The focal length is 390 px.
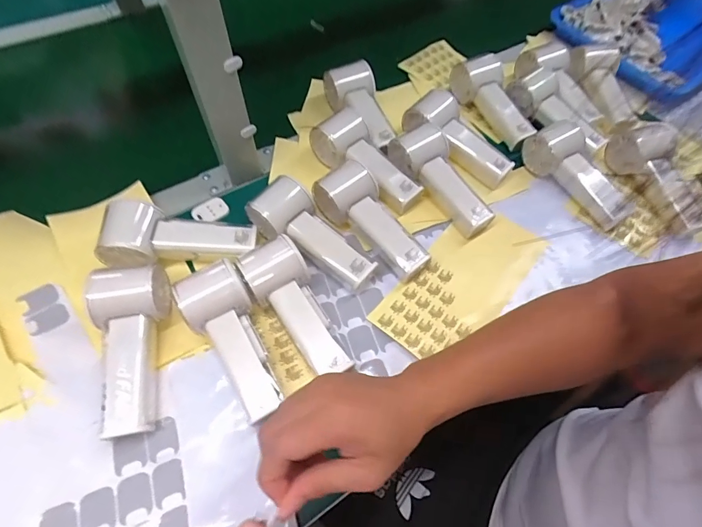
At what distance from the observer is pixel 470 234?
1.499ft

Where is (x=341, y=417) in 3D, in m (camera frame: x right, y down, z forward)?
(-0.006, 0.097, 0.246)

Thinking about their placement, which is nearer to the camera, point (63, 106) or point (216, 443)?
point (216, 443)

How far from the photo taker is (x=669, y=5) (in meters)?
0.75

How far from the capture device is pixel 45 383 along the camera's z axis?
14.01 inches

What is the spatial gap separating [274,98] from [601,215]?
0.83m

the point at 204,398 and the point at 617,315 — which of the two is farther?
the point at 204,398

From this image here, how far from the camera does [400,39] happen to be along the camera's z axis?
0.84 metres

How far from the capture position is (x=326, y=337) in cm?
36.5

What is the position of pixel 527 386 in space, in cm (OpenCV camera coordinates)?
(15.1, 10.5, 32.5)

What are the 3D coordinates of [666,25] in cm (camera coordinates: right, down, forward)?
(60.4, -45.7, 72.4)

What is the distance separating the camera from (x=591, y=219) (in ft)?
1.57

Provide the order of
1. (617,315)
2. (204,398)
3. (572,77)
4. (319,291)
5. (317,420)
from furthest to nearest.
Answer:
(572,77) → (319,291) → (204,398) → (617,315) → (317,420)

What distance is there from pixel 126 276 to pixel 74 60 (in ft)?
3.40

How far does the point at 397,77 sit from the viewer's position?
2.148 feet

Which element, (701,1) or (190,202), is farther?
(701,1)

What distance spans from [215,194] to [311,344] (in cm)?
23.3

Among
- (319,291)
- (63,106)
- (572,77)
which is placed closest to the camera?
(319,291)

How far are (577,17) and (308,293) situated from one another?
712mm

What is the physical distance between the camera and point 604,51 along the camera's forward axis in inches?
24.02

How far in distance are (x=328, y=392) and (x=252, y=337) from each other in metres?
0.12

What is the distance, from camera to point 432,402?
0.922 ft

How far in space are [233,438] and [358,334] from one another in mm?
146
